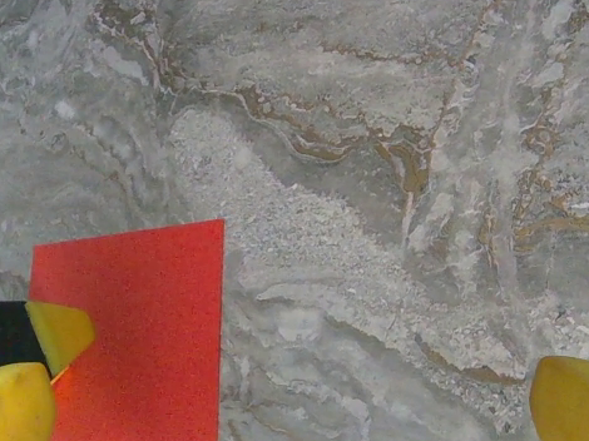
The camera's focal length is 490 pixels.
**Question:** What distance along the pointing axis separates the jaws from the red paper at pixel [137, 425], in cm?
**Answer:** 12.2cm or so.

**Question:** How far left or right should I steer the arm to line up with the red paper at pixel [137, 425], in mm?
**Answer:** Looks like 84mm to the left.

